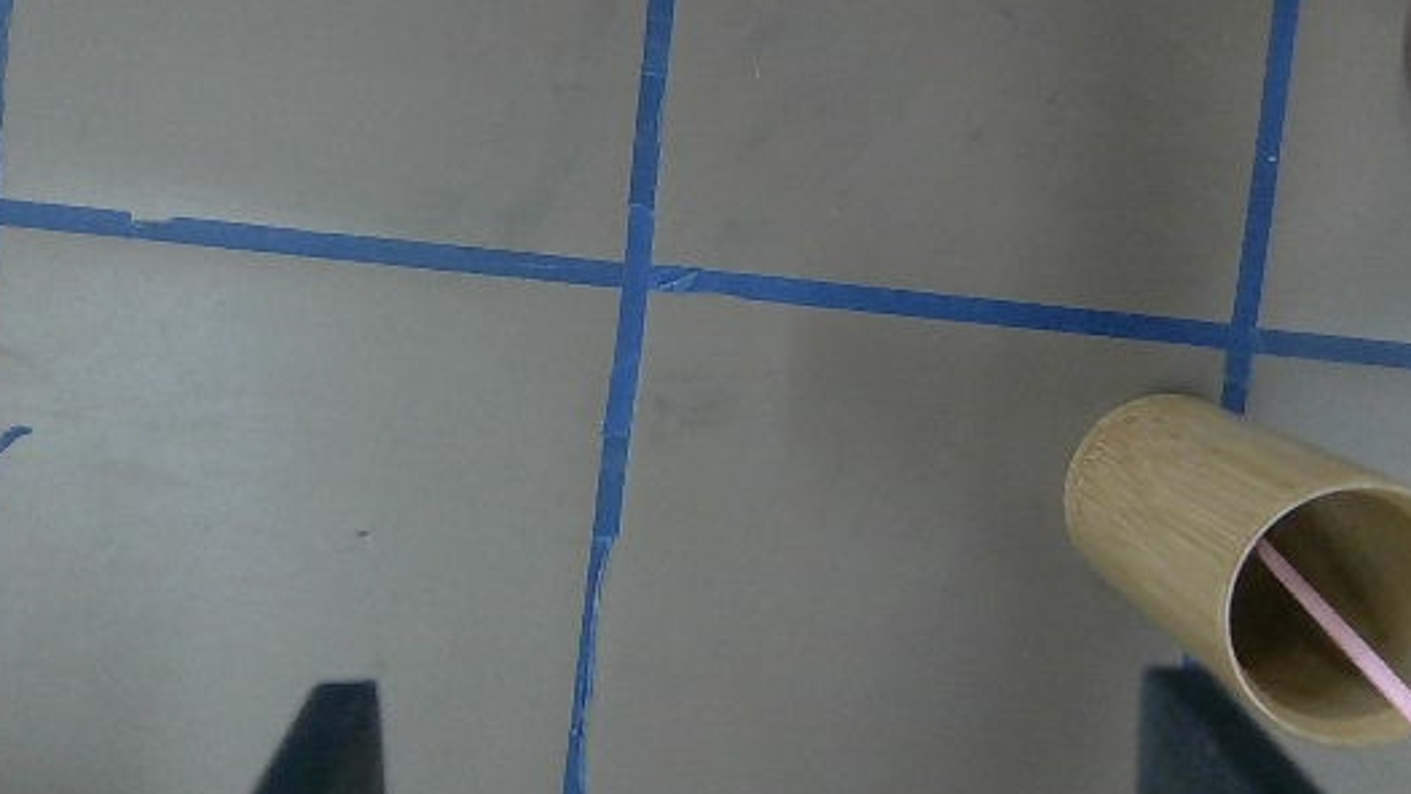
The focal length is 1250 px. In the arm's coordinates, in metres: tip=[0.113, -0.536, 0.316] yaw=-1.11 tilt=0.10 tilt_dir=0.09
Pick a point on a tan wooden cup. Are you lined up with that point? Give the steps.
Tan wooden cup: pixel (1176, 484)
Where the gripper would land: (664, 389)
Gap right in the picture ≈ 0.166 m
Gap up in the picture ≈ -0.027 m
Picture right, in the arm's axes = (cos(yaw), sin(yaw)) = (cos(-1.11), sin(-1.11)) = (0.445, -0.896)
Picture up, in the arm's axes = (-sin(yaw), cos(yaw)) = (0.896, 0.445)
Move = gap right × picture right + gap up × picture up = 0.166 × (0.445, -0.896) + (-0.027) × (0.896, 0.445) = (0.050, -0.161) m
Goal = tip + move = (0.113, -0.536) + (0.050, -0.161) = (0.163, -0.697) m
Length of the move = √(0.050² + (-0.161)²) = 0.169 m
Lined up (within 0.02 m)? 0.169 ≥ 0.02, so no
